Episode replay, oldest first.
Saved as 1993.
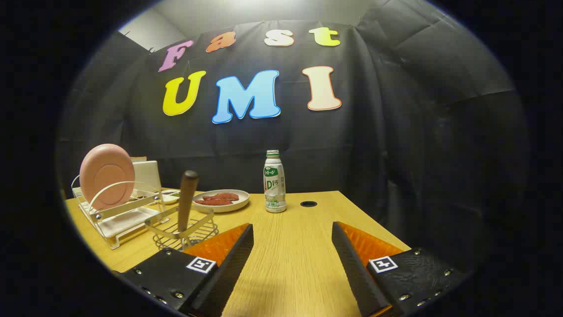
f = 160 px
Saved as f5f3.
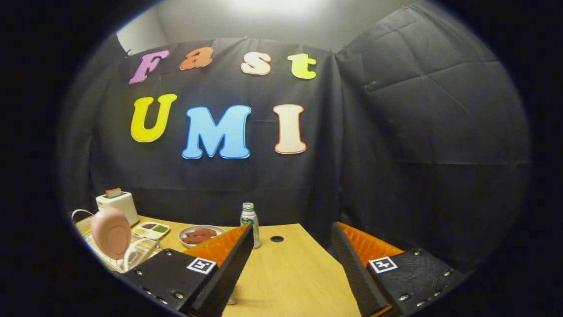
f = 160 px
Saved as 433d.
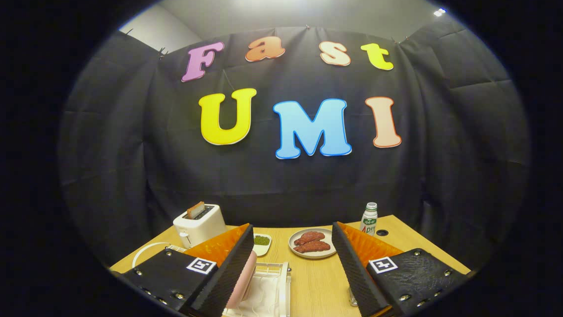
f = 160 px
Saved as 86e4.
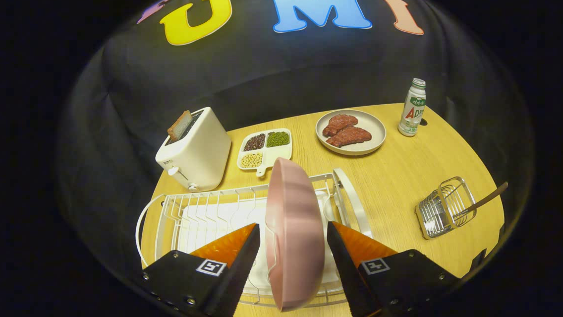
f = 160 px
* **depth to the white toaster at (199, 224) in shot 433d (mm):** 426
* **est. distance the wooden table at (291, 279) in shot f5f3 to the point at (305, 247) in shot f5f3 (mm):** 197
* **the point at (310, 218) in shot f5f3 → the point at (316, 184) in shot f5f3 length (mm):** 221
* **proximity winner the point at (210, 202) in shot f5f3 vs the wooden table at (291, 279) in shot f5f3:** wooden table at (291, 279) in shot f5f3
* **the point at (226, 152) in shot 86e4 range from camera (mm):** 460
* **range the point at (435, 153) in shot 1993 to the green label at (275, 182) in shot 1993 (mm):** 552
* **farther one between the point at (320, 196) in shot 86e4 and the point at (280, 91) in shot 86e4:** point at (280, 91) in shot 86e4
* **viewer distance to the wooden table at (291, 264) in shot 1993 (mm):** 175
